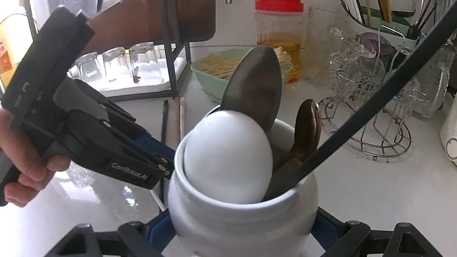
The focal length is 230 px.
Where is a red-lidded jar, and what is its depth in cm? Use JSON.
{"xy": [278, 32], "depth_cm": 38.7}
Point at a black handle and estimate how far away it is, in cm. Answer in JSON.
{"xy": [399, 72], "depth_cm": 5.1}
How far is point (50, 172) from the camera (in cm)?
15.0
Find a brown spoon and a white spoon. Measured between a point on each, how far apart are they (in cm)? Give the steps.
Brown spoon: pixel (308, 127), depth ≈ 9.8 cm
White spoon: pixel (229, 156), depth ≈ 9.0 cm
Offset in the image plane ≈ 3.6 cm
Depth offset = 9.8 - 9.0 = 0.8 cm
Total distance = √(offset in the image plane² + depth offset²) = √(3.6² + 0.8²) = 3.7 cm
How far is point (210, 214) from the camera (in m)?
0.086
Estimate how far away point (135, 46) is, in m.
0.386
